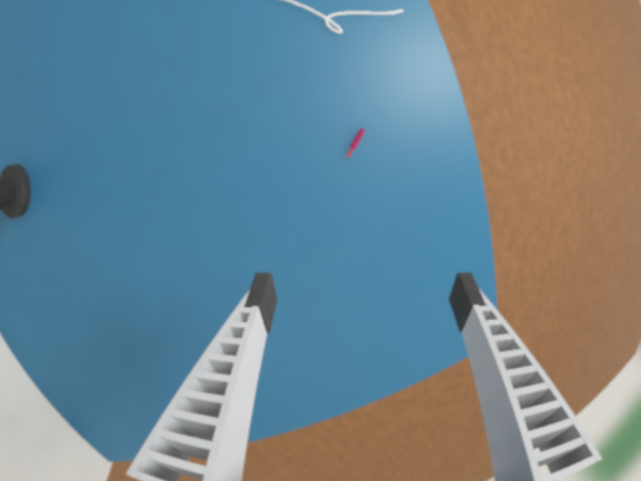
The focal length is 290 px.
The plug located at 356,140 and the point at 196,209 sit about 23.1cm from each other.
From the point at 502,106 to the point at 399,223 it is 137.5cm.
The z-distance from the camera to the plug located at 356,140 is 36.6cm.
Relative to the camera, the point at 571,71 sits at a depth of 121.3cm.
distance from the point at 525,54 to the point at 161,329 is roughly 204.5cm
As the crow flies, the point at 571,71 to the point at 334,457 is 327.7cm.
Measured from the camera, the point at 399,223 is 41.5cm away.
